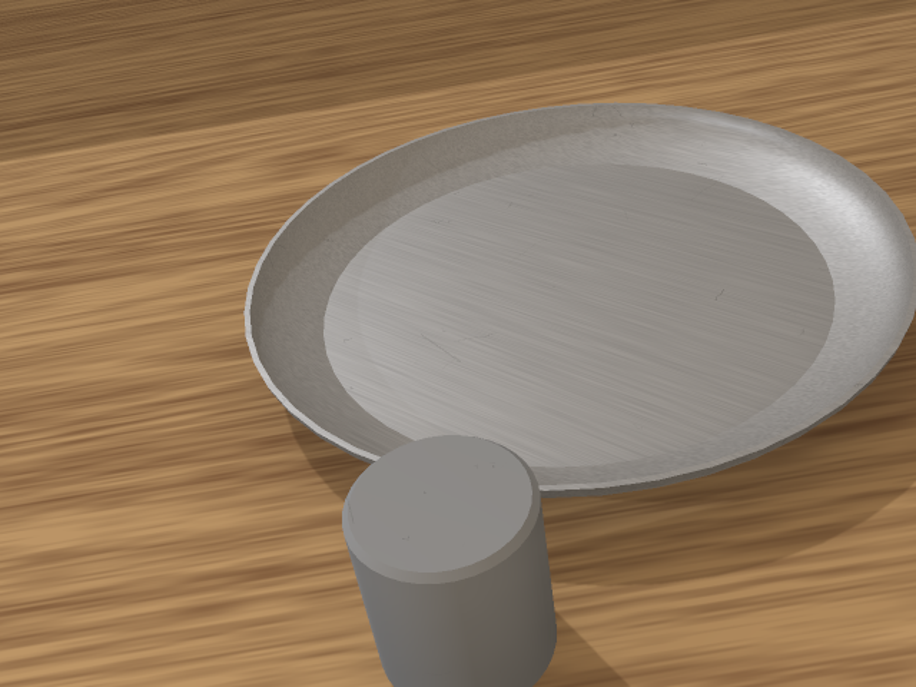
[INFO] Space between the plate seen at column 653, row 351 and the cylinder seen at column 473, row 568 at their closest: 0.8cm
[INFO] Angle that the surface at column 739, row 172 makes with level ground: 22°
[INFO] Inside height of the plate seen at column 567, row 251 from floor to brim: 1.1cm
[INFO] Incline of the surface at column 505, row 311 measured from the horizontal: 0°
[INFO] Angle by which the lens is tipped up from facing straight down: 52°
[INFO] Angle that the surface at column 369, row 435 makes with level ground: 24°
